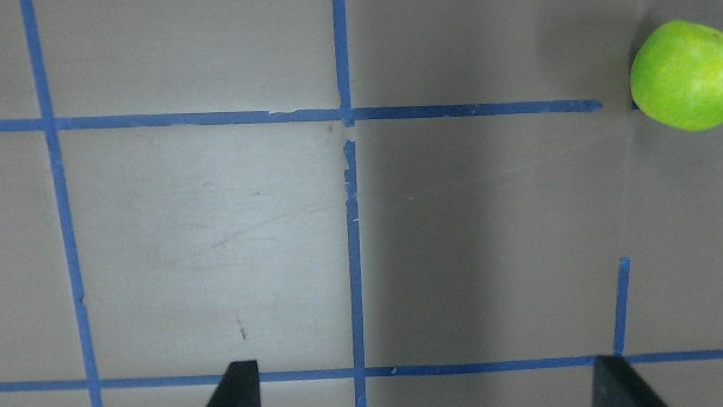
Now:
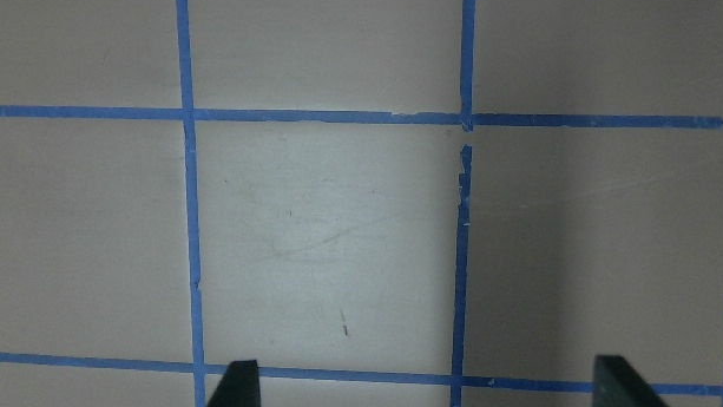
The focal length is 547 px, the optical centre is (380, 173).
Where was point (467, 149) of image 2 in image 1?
[350, 144]
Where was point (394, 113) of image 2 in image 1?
[271, 112]
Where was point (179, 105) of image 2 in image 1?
[38, 115]
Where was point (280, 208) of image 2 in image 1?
[160, 216]
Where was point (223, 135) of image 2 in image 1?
[90, 144]
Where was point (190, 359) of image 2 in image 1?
[82, 375]
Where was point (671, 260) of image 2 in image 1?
[557, 240]
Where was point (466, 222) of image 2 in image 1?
[355, 217]
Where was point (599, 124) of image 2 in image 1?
[480, 112]
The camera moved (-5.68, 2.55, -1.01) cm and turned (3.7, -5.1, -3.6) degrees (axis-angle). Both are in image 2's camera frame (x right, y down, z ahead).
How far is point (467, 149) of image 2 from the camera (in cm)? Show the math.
Same point in image 1: (350, 144)
Lens distortion: small
Corrected for the turn = (350, 144) rotated by (-3.7, 5.1, 3.6) degrees = (399, 179)
Disparity in x = 399 - 467 = -68 px
Pixels from centre = 399 - 380 = 19 px
Depth = (focal length * move right - pixels from centre * move ahead) / disparity = (547 * (-5.68) - 19 * (-1.01)) / (-68) = (-3106.96 - (-19.19)) / (-68) = -3087.77 / (-68) = 45.4 cm
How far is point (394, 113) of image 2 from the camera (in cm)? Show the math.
Same point in image 1: (271, 112)
Lens distortion: small
Corrected for the turn = (271, 112) rotated by (-3.7, 5.1, 3.6) degrees = (324, 143)
Disparity in x = 324 - 394 = -70 px
Pixels from centre = 324 - 380 = -56 px
Depth = (focal length * move right - pixels from centre * move ahead) / disparity = (547 * (-5.68) - (-56) * (-1.01)) / (-70) = (-3106.96 - 56.56) / (-70) = -3163.52 / (-70) = 45.2 cm
